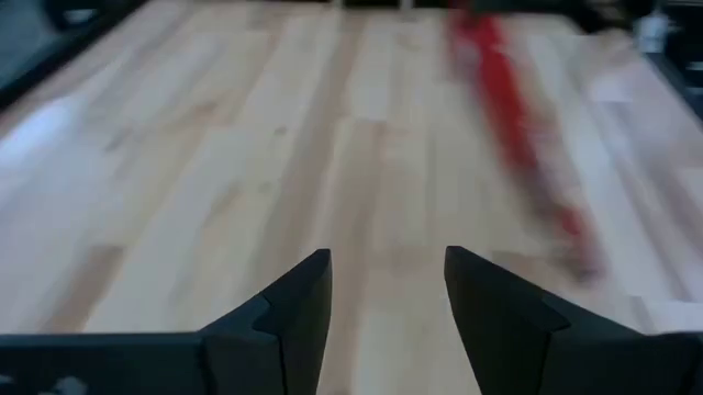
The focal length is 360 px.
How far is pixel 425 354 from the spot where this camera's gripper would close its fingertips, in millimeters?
140

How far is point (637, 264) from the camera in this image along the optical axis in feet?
0.872

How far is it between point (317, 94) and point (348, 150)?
0.100 metres

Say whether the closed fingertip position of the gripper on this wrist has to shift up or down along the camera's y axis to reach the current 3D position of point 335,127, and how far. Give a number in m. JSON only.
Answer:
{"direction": "up", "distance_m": 0.094}

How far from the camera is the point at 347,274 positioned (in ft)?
0.843

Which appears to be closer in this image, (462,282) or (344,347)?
(462,282)

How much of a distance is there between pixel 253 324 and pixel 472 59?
0.484 metres

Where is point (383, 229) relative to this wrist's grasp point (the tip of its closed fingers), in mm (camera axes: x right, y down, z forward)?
(13, 4, 174)

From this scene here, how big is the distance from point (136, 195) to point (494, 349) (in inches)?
12.43

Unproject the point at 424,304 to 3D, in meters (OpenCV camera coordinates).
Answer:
(0.048, 0.071, 0.243)

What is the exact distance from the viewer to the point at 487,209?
300 mm

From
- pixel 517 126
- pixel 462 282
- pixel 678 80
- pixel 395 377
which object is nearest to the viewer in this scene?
pixel 462 282

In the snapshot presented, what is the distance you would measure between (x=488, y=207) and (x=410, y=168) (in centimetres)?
7.7

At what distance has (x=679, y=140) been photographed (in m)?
0.360

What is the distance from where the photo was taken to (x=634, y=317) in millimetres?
238

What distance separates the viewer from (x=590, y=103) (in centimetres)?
40.2

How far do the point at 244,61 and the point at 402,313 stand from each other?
0.368 m

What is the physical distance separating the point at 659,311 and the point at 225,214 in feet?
1.067

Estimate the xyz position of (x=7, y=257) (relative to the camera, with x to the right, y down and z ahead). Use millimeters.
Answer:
(-257, 42, 261)

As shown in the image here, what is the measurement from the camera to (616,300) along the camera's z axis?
246 mm

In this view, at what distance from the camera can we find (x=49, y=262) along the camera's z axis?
0.258 m

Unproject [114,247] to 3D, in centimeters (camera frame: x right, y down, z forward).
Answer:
(-18.3, 3.6, 26.8)

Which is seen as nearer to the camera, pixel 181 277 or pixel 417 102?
pixel 181 277

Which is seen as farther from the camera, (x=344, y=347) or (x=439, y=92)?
(x=439, y=92)

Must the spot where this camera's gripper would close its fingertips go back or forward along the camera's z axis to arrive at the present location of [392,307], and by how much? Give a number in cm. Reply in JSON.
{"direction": "forward", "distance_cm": 13.1}

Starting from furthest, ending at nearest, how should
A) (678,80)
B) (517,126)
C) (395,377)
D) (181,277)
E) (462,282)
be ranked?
1. (678,80)
2. (517,126)
3. (181,277)
4. (395,377)
5. (462,282)

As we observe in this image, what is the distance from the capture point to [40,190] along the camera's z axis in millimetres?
305
